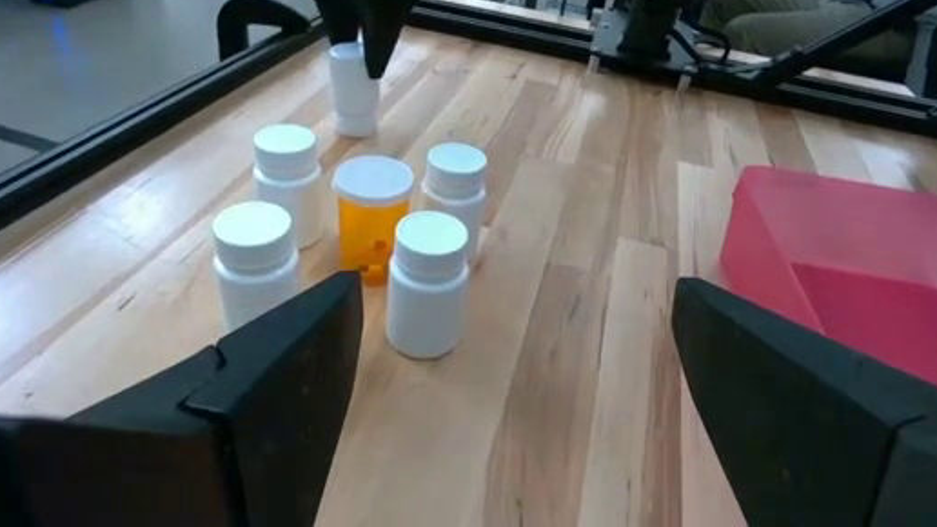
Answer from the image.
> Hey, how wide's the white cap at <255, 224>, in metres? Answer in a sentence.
To grasp the white cap at <255, 224>, the gripper must open about 0.034 metres.
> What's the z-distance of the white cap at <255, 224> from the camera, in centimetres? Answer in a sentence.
From where the picture was taken, the white cap at <255, 224> is about 27.5 centimetres away.
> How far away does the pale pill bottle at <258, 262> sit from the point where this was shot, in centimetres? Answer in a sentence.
The pale pill bottle at <258, 262> sits 26.9 centimetres from the camera.
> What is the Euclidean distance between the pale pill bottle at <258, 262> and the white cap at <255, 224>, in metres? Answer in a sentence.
distance from the pale pill bottle at <258, 262> to the white cap at <255, 224> is roughly 0.019 metres
